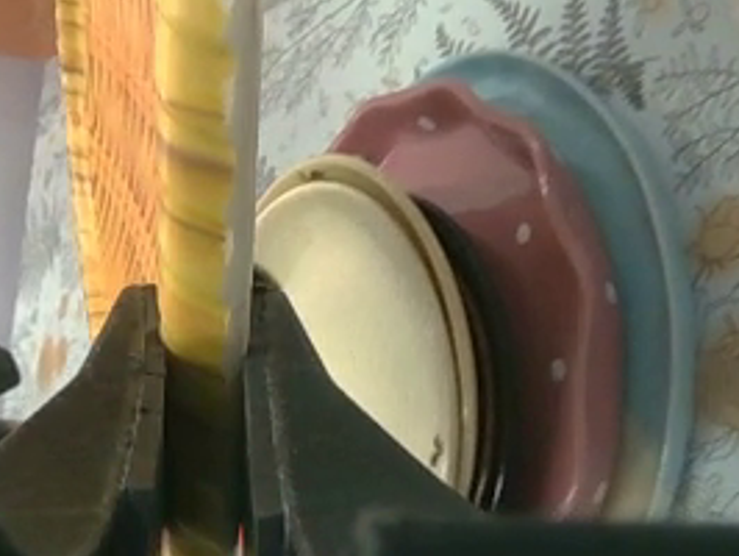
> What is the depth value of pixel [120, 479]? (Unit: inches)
3.2 inches
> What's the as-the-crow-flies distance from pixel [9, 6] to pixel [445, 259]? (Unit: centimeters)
52.1 centimeters
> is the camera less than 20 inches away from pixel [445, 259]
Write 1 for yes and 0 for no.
1
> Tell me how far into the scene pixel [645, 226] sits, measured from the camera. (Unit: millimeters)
315 millimeters
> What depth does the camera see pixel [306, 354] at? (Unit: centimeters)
11.6 centimeters
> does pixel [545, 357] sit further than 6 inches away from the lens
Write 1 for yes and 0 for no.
1
